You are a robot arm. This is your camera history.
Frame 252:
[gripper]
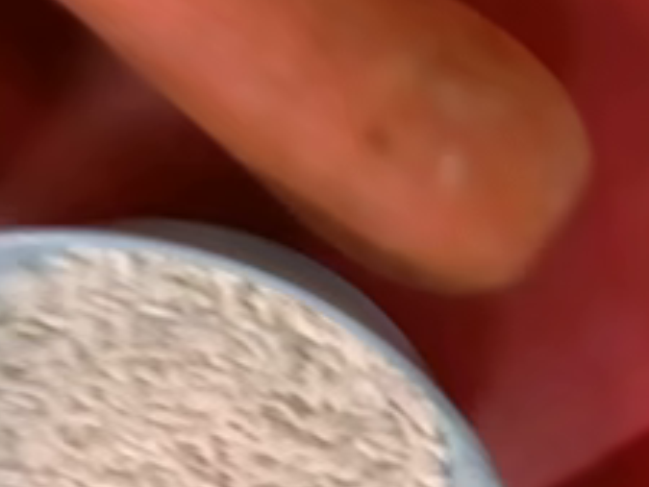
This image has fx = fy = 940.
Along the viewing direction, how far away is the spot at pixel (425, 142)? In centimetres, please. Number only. 12
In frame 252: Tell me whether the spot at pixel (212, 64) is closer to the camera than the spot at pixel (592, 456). Yep.
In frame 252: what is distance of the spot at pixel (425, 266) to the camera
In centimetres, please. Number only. 13
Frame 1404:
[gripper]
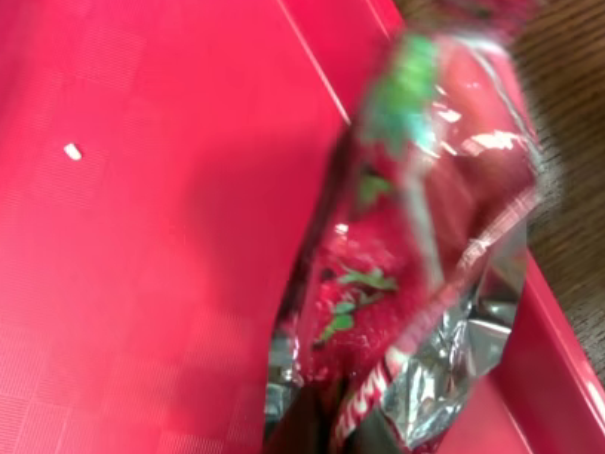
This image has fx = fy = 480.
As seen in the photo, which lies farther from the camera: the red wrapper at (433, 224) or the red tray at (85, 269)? red tray
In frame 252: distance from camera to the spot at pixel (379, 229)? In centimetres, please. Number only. 13
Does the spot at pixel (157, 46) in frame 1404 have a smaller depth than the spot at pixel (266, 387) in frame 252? Yep.
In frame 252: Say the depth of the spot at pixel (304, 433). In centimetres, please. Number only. 18
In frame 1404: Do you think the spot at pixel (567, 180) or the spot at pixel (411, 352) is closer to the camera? spot at pixel (411, 352)
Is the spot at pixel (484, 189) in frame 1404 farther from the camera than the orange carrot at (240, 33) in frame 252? Nope.
